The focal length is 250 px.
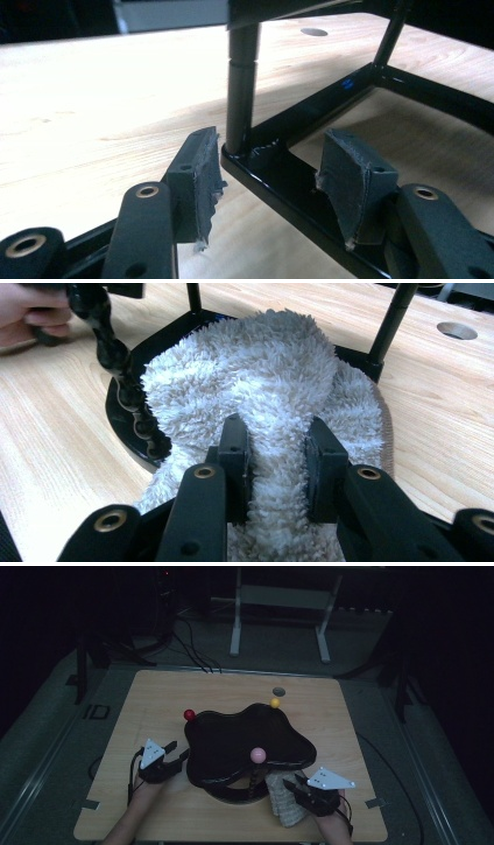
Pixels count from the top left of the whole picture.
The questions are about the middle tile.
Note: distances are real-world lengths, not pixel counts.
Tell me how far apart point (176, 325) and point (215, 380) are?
9.65 inches

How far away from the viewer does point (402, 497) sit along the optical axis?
0.203ft

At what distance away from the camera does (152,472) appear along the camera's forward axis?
7.94 inches

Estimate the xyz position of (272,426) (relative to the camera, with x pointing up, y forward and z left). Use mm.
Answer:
(-1, 95, -10)

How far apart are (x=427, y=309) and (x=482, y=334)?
0.284ft

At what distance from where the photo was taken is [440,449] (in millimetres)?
220

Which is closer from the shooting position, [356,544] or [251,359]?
[356,544]

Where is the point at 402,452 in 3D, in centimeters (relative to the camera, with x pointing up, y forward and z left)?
(-2.5, 21.8, -13.6)

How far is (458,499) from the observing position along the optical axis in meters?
0.191

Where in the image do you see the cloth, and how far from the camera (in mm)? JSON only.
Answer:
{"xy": [262, 382], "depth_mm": 108}

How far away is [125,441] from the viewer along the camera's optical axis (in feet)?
0.663

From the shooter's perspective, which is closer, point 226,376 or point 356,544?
point 356,544

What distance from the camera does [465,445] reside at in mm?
223

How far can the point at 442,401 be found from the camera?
0.851 ft

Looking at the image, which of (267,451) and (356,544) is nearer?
(356,544)

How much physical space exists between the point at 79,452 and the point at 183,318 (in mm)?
216

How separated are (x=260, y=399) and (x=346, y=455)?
4.1cm

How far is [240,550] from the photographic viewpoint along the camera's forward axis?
0.278ft
